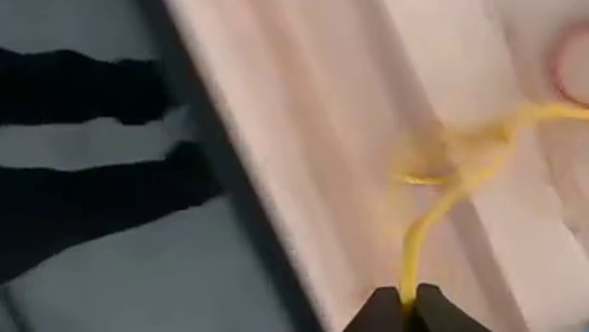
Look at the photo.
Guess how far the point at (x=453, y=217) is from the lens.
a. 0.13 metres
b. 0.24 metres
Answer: b. 0.24 metres
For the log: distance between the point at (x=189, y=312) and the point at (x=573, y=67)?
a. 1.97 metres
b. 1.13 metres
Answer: b. 1.13 metres
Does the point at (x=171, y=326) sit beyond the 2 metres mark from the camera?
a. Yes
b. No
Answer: b. No
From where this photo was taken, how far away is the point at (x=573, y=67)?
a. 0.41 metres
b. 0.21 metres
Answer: b. 0.21 metres
